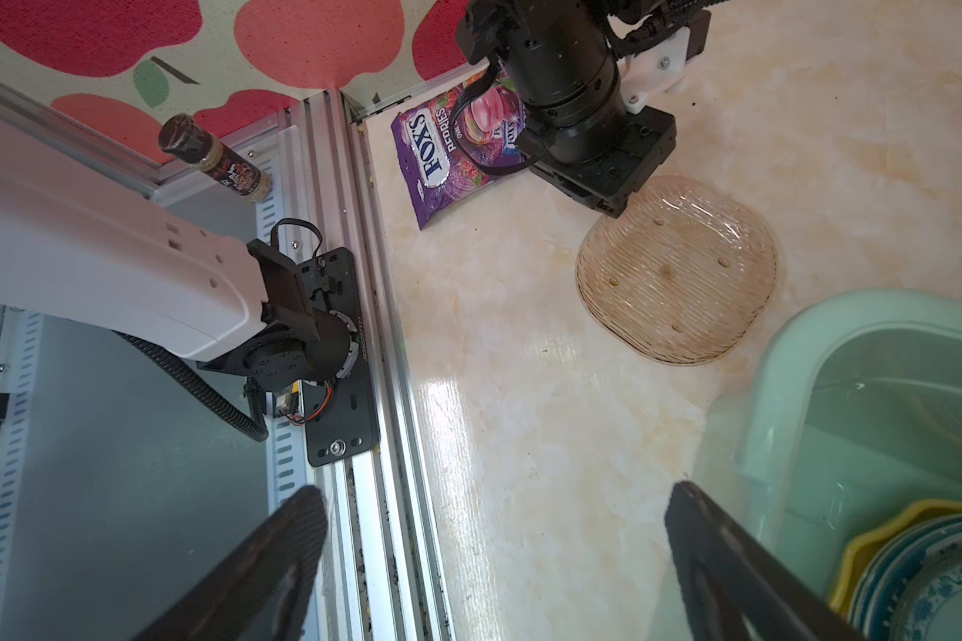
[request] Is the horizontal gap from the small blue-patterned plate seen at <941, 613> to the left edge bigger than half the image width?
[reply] yes
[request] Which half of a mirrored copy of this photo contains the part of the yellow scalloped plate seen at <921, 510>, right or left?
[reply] left
